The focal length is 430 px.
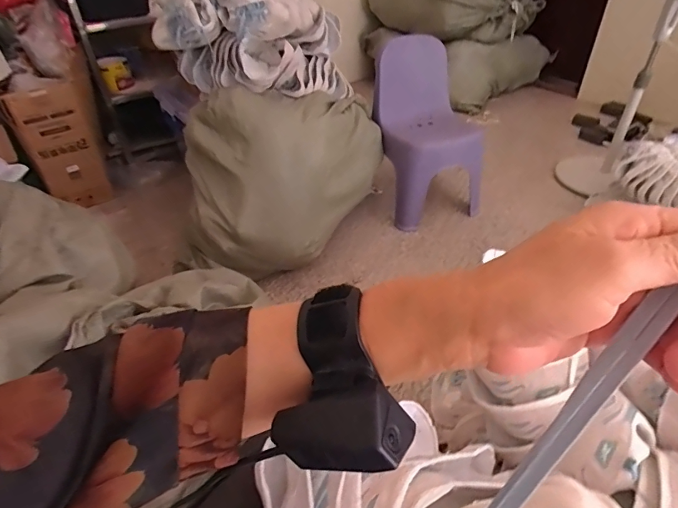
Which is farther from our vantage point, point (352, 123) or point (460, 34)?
point (460, 34)

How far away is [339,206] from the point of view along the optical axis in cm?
138.4

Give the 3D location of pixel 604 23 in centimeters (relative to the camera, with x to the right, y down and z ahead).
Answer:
(130.2, -113.2, 209.5)

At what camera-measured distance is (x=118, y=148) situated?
1.799 metres

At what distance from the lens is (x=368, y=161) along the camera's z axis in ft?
4.582

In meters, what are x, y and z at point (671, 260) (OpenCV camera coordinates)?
(0.140, 0.003, 0.180)

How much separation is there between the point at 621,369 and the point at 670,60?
2419 mm

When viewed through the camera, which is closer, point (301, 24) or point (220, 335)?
point (220, 335)

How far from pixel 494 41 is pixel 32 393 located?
238.5 centimetres

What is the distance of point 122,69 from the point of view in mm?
1663

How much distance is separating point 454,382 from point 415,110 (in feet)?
3.277

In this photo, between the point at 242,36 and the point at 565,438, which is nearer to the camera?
the point at 565,438

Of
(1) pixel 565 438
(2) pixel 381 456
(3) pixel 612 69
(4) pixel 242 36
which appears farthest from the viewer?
(3) pixel 612 69

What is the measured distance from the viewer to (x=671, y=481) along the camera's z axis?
0.479 m

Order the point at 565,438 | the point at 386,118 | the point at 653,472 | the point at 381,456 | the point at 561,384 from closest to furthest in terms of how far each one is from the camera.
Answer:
the point at 381,456 < the point at 565,438 < the point at 653,472 < the point at 561,384 < the point at 386,118

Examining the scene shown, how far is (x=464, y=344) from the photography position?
0.662 feet

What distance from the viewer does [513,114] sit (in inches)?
86.21

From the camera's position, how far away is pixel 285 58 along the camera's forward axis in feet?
3.781

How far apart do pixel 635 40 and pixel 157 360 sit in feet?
8.398

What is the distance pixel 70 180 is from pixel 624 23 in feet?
8.417

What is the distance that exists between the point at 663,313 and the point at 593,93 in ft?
8.250

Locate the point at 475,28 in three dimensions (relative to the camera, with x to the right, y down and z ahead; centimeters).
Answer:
(64.8, -107.2, 204.0)

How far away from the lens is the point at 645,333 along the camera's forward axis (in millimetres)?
200
